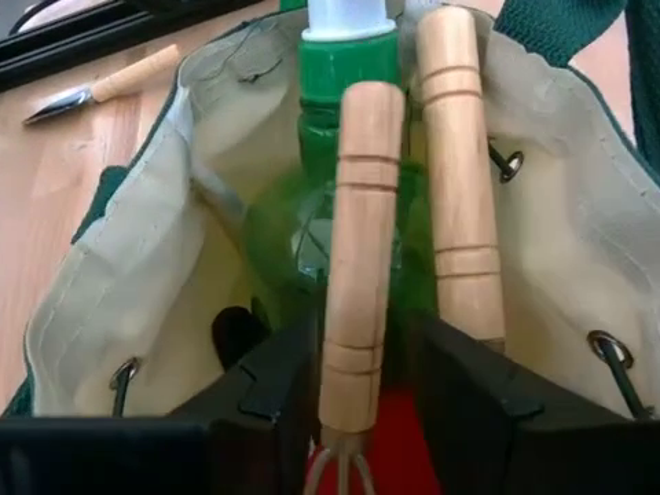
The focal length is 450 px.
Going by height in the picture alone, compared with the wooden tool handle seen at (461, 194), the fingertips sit lower.
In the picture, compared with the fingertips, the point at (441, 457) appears lower.
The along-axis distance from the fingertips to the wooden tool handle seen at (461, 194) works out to 1.6 centimeters.
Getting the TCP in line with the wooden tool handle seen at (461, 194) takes 2.7 centimeters to the right and 2.9 centimeters up.
